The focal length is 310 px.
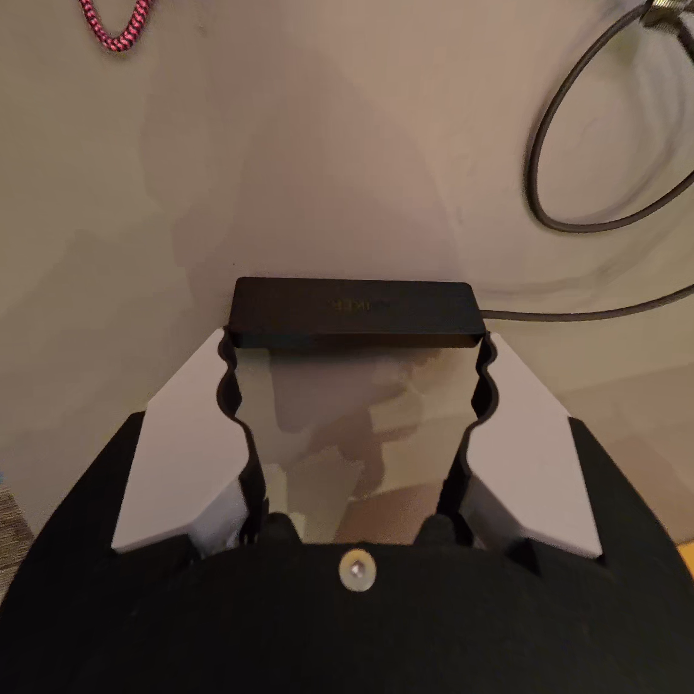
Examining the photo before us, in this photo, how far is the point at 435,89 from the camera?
5.62 inches

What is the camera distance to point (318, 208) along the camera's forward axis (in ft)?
0.48

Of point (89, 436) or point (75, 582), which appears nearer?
point (75, 582)

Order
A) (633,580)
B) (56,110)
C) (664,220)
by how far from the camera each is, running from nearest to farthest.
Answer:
(633,580) < (56,110) < (664,220)

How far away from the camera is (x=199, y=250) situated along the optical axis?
143 mm

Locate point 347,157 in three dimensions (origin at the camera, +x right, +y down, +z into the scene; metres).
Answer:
(0.000, -0.085, 0.144)

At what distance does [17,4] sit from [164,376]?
150 millimetres

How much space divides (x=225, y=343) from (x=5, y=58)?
0.14m

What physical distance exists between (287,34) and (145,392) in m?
0.17

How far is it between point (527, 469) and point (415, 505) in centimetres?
12.0

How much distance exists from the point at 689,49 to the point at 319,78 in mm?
171

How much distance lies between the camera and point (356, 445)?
0.16 meters

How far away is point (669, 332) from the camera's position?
6.73 inches

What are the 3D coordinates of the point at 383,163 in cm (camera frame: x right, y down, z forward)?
(1.7, -8.4, 14.5)

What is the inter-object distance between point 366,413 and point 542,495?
0.338 ft

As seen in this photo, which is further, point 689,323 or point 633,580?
point 689,323

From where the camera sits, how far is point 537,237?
15.7 centimetres

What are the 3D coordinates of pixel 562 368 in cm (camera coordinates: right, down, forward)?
(11.9, 1.2, 16.8)

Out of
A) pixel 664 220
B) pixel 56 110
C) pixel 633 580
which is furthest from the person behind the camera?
pixel 664 220

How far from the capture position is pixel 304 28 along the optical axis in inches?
5.31

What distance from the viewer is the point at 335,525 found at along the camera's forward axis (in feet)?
0.55

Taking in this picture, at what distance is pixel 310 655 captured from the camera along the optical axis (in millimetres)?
40

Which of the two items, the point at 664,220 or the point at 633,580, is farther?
the point at 664,220
